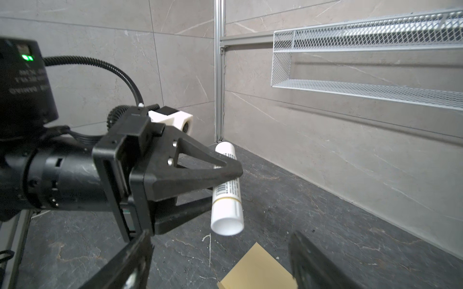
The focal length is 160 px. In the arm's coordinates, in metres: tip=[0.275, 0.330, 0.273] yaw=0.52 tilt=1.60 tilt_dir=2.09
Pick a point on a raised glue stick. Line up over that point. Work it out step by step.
Raised glue stick: pixel (227, 202)
Where the gripper would land: below the picture
Error right in the picture ≈ 0.005 m
Error up in the picture ≈ 0.032 m
Picture right, in the arm's axes = (cos(yaw), sin(yaw)) = (cos(0.52), sin(0.52)) = (0.868, 0.497)
Picture up, in the arm's axes = (-sin(yaw), cos(yaw)) = (-0.497, 0.868)
Move = error right * picture right + error up * picture up = 0.005 * (0.868, 0.497) + 0.032 * (-0.497, 0.868) = (-0.012, 0.030) m
Target = tip + move = (0.275, 0.330) + (-0.012, 0.030) = (0.263, 0.360) m
Distance to move = sqrt((-0.012)^2 + 0.030^2) = 0.032 m
Lined up to begin with (within 0.02 m)? 0.032 >= 0.02, so no
